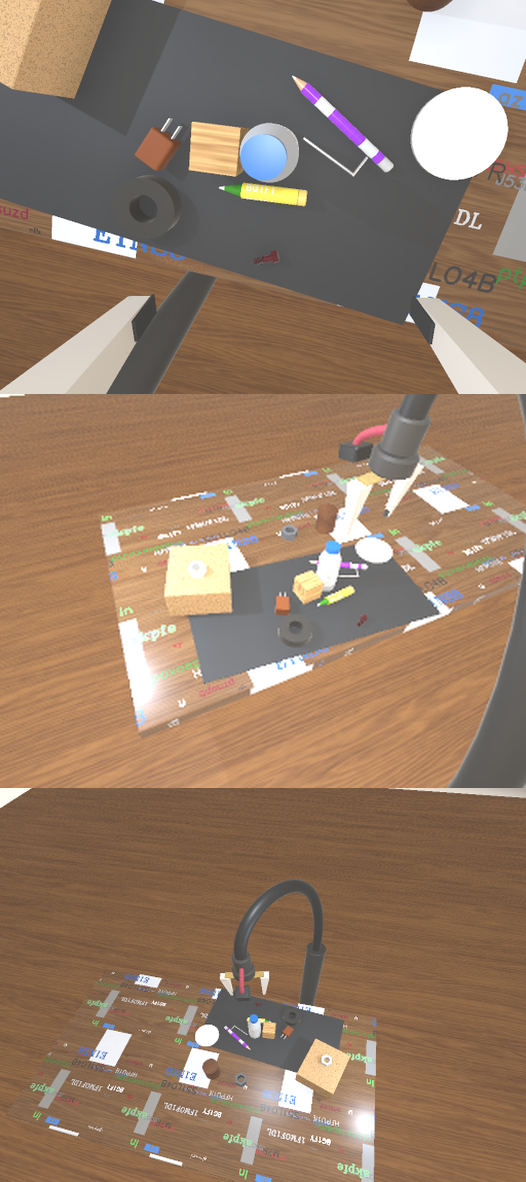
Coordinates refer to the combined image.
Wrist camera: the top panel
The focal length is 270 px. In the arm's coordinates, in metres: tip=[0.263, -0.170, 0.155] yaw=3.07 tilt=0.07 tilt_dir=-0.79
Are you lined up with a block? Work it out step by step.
Block: pixel (216, 148)
Where the gripper would land: (292, 196)
Offset right in the image ≈ -0.070 m
Offset up in the image ≈ 0.051 m
Image right, in the arm's axes = (cos(yaw), sin(yaw)) = (cos(3.07), sin(3.07)) = (-0.997, 0.072)
Image up, in the arm's axes = (-sin(yaw), cos(yaw)) = (-0.072, -0.997)
Move = offset right × image right + offset up × image up = -0.070 × (-0.997, 0.072) + 0.051 × (-0.072, -0.997) = (0.066, -0.056) m
Goal = tip + move = (0.263, -0.170) + (0.066, -0.056) = (0.329, -0.226) m
Distance to move = √(0.066² + (-0.056)²) = 0.087 m
Lined up (within 0.02 m)? 0.087 ≥ 0.02, so no
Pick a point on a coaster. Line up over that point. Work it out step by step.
Coaster: pixel (459, 133)
Where the gripper would land: (292, 196)
Offset right in the image ≈ 0.167 m
Offset up in the image ≈ 0.066 m
Image right, in the arm's axes = (cos(yaw), sin(yaw)) = (cos(3.07), sin(3.07)) = (-0.997, 0.072)
Image up, in the arm's axes = (-sin(yaw), cos(yaw)) = (-0.072, -0.997)
Move = offset right × image right + offset up × image up = 0.167 × (-0.997, 0.072) + 0.066 × (-0.072, -0.997) = (-0.171, -0.054) m
Goal = tip + move = (0.263, -0.170) + (-0.171, -0.054) = (0.092, -0.224) m
Distance to move = √((-0.171)² + (-0.054)²) = 0.179 m
Already lined up (within 0.02 m)? 0.179 ≥ 0.02, so no
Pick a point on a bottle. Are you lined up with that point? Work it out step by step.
Bottle: pixel (269, 152)
Where the gripper would land: (292, 196)
Offset right in the image ≈ -0.013 m
Offset up in the image ≈ 0.053 m
Image right, in the arm's axes = (cos(yaw), sin(yaw)) = (cos(3.07), sin(3.07)) = (-0.997, 0.072)
Image up, in the arm's axes = (-sin(yaw), cos(yaw)) = (-0.072, -0.997)
Move = offset right × image right + offset up × image up = -0.013 × (-0.997, 0.072) + 0.053 × (-0.072, -0.997) = (0.009, -0.054) m
Goal = tip + move = (0.263, -0.170) + (0.009, -0.054) = (0.272, -0.224) m
Distance to move = √(0.009² + (-0.054)²) = 0.055 m
Lined up (within 0.02 m)? 0.055 ≥ 0.02, so no
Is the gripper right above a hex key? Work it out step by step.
Hex key: pixel (334, 160)
Where the gripper would land: (292, 196)
Offset right in the image ≈ 0.044 m
Offset up in the image ≈ 0.037 m
Image right, in the arm's axes = (cos(yaw), sin(yaw)) = (cos(3.07), sin(3.07)) = (-0.997, 0.072)
Image up, in the arm's axes = (-sin(yaw), cos(yaw)) = (-0.072, -0.997)
Move = offset right × image right + offset up × image up = 0.044 × (-0.997, 0.072) + 0.037 × (-0.072, -0.997) = (-0.047, -0.034) m
Goal = tip + move = (0.263, -0.170) + (-0.047, -0.034) = (0.216, -0.204) m
Distance to move = √((-0.047)² + (-0.034)²) = 0.058 m
Lined up (within 0.02 m)? 0.058 ≥ 0.02, so no
